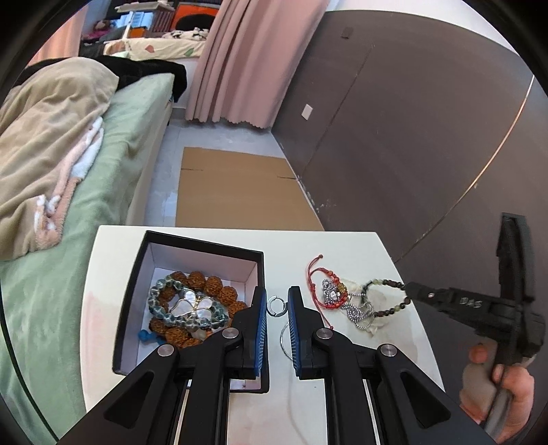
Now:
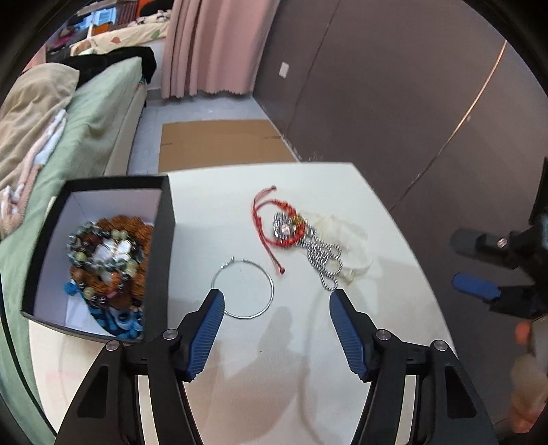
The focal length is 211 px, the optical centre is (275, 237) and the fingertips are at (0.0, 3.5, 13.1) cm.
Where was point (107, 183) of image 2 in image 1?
[192, 244]
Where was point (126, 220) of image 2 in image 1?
[207, 279]
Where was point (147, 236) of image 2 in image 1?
[232, 297]
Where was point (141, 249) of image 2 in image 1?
[225, 308]
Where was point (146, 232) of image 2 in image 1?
[231, 294]
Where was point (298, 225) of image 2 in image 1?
[342, 292]
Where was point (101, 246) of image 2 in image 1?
[183, 301]
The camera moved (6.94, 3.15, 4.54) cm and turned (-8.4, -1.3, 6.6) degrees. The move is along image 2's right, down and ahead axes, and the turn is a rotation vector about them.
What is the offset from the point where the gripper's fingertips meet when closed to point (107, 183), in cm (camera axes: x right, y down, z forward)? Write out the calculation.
In image 1: (192, 244)
Lens distortion: too large to triangulate
Depth ≈ 12.2 cm
Right of the camera ≈ -13.2 cm
Down from the camera ≈ -4.3 cm
Offset = (right, down, depth) − fingertips = (-13.2, -4.3, 12.2) − (0.0, 3.5, 13.1) = (-13.2, -7.8, -0.9) cm
Is that point where the fingertips would close? no
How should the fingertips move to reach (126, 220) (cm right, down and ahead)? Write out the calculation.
In image 1: (207, 279)
Lens distortion: too large to triangulate
Depth ≈ 14.6 cm
Right of the camera ≈ -12.7 cm
Down from the camera ≈ -1.5 cm
Offset = (right, down, depth) − fingertips = (-12.7, -1.5, 14.6) − (0.0, 3.5, 13.1) = (-12.7, -5.0, 1.5) cm
Is that point where the fingertips would close? no
